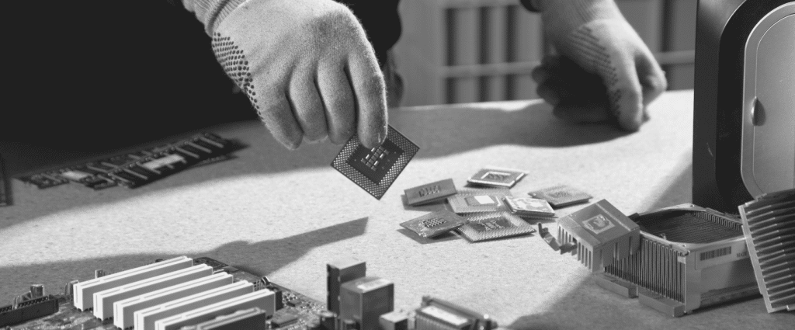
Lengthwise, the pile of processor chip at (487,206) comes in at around 149 mm.
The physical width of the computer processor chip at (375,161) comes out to 50 mm.
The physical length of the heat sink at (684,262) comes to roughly 95 mm.
